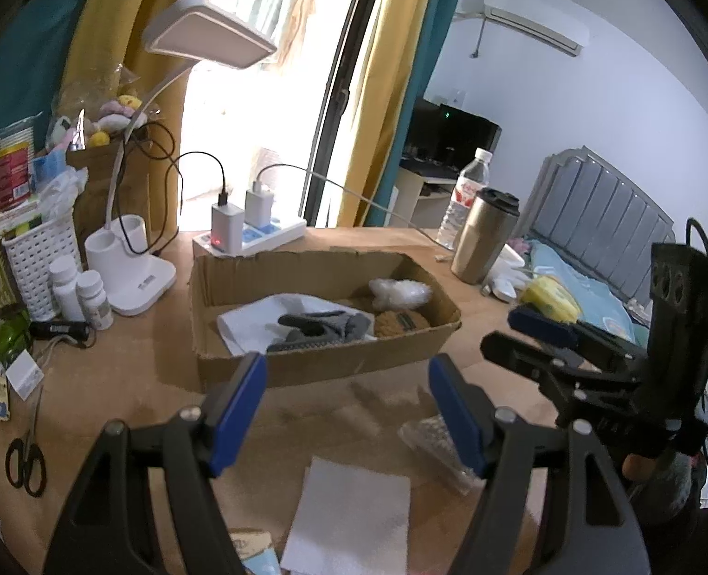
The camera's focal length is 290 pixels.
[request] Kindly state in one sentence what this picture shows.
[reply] The picture shows robotic grippers positioned over a cluttered table with an open cardboard box in a room beside a bright window.
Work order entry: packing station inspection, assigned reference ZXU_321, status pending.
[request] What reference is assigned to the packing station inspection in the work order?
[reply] The assigned reference is ZXU_321.
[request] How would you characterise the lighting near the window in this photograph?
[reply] The window area is very bright and appears overexposed.
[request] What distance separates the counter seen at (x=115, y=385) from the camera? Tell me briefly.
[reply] It's roughly 18.0 cm from the lens.
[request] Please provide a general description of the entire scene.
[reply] A cluttered brown work surface holds an open cardboard box with cloths inside, a white desk lamp, scissors, bottles and a metallic tumbler. Black gripper jaws with blue pads extend into the foreground, and another similar gripper is visible on the right. Behind the table are a bright window with yellow and teal curtains, a dark monitor, a grey headboard and a wall-mounted air conditioner.
